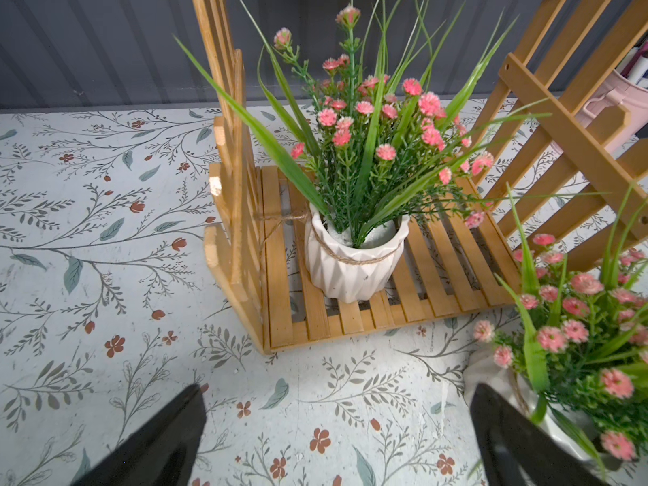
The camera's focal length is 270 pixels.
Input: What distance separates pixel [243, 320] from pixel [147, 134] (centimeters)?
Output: Around 34.6 cm.
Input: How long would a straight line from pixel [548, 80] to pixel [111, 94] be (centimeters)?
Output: approx 57.7 cm
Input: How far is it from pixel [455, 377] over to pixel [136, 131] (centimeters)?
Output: I get 48.9 cm.
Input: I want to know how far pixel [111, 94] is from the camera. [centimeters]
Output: Around 43.5 cm.
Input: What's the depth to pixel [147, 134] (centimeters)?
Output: Maybe 39.0 cm.
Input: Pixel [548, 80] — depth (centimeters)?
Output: About 24.8 cm from the camera.
